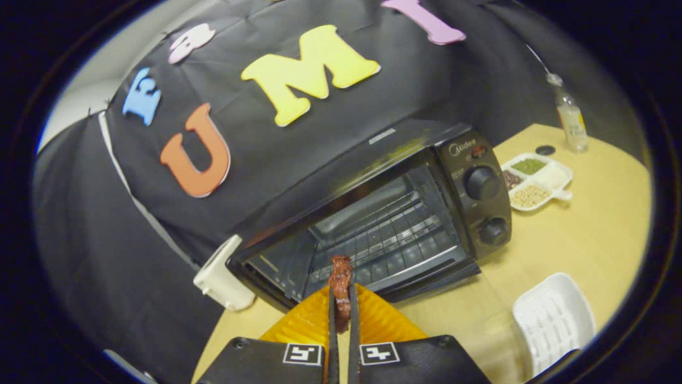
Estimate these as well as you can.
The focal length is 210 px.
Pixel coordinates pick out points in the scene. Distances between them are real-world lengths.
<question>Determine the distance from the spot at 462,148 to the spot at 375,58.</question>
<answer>51.9 cm</answer>
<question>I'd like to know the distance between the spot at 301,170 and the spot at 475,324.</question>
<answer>57.8 cm</answer>
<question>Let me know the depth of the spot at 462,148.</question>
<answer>16.8 cm</answer>
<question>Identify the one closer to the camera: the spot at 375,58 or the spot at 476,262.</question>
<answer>the spot at 476,262</answer>
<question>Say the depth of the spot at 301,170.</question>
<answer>60.2 cm</answer>
